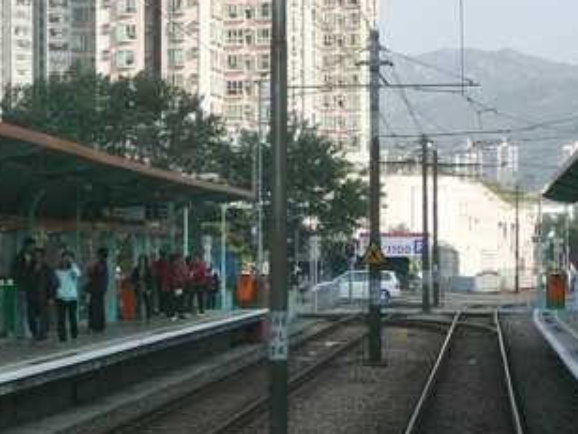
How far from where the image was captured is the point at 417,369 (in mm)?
24971

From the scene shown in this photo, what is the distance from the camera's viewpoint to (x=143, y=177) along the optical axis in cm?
2187

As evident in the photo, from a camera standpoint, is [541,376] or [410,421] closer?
[410,421]

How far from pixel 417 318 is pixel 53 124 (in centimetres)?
2080

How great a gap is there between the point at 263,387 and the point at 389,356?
6.77 meters

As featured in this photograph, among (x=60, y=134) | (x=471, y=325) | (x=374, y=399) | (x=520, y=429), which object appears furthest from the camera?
(x=60, y=134)

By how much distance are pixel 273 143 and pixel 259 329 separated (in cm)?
2014

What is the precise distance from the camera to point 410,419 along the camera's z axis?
660 inches

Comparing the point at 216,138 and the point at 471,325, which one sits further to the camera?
the point at 216,138

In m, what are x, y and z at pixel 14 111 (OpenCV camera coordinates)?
(-11.60, -4.43, 56.52)

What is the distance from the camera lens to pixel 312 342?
106 ft

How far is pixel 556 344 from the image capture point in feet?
70.2

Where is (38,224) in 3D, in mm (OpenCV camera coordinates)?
(-4103, 124, 21897)

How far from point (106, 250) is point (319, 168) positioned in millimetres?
39086

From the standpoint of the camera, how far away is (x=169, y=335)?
22996mm

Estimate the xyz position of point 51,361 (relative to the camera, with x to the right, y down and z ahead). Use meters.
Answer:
(-3.03, 1.85, 17.04)

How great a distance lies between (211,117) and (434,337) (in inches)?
1062

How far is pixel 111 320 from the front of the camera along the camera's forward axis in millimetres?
26910

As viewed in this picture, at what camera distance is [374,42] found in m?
24.4

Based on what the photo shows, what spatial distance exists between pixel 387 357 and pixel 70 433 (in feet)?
39.8

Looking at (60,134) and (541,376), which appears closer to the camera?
(541,376)

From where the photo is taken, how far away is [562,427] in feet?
55.3

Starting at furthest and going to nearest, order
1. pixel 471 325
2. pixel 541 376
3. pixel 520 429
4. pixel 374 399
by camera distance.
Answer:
pixel 471 325, pixel 541 376, pixel 374 399, pixel 520 429
